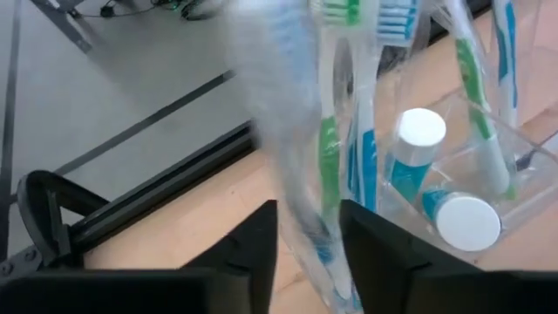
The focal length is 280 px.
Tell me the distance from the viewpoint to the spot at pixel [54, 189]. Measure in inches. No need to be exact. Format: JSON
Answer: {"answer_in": 10}
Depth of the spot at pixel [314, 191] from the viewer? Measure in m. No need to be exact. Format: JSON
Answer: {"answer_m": 0.13}
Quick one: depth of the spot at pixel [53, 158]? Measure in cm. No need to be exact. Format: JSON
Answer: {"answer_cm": 159}
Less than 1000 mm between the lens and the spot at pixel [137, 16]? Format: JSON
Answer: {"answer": false}
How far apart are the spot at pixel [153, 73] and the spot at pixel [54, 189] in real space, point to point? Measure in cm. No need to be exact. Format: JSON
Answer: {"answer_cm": 170}
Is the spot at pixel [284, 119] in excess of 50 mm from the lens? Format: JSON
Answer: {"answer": true}
